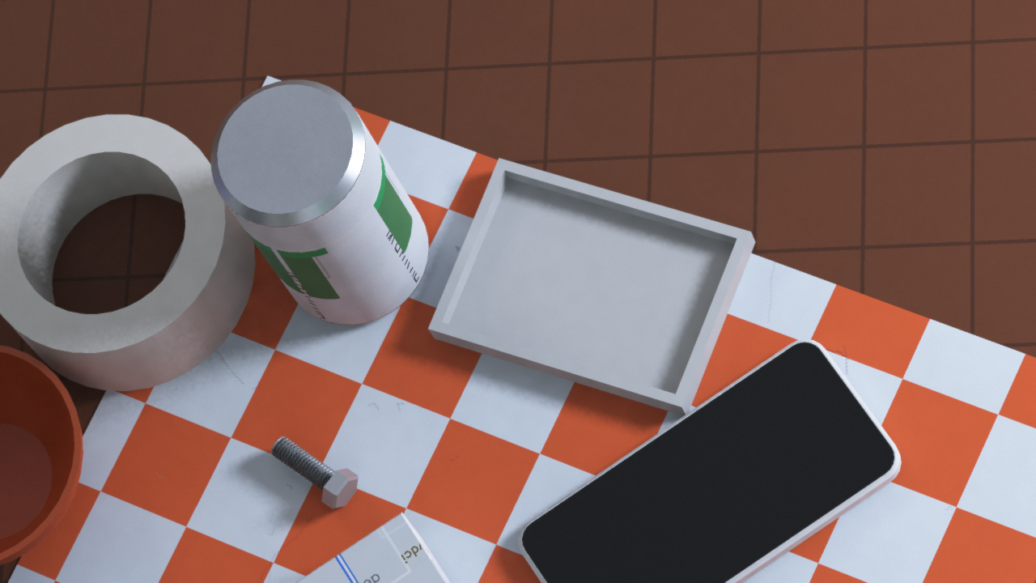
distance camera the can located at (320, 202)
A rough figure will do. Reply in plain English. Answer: About 1.7 m from the camera.
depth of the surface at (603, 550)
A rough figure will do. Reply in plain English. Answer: I'd say 1.7 m.
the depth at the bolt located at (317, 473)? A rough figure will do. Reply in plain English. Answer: It's 1.8 m away.
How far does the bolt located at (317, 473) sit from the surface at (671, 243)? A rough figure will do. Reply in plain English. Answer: They're about 0.2 m apart.
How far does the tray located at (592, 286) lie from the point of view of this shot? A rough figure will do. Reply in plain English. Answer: It's 1.8 m away.
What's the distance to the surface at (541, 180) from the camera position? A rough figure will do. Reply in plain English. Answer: The camera is 1.8 m from the surface at (541, 180).
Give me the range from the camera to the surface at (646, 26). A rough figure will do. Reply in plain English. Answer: Looks like 1.8 m.
